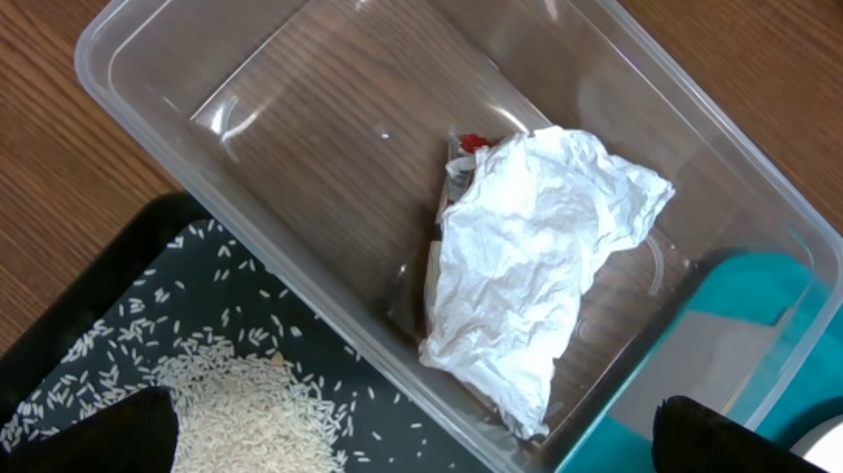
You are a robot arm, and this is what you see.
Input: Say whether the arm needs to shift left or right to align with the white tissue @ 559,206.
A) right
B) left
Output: A
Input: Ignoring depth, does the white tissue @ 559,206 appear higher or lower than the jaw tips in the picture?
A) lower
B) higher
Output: B
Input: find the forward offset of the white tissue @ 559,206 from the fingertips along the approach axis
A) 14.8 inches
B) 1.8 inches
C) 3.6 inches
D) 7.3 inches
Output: D
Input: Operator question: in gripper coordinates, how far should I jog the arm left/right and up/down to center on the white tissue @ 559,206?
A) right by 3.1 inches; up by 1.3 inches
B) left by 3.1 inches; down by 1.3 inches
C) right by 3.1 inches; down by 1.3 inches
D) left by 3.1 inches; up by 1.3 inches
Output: C
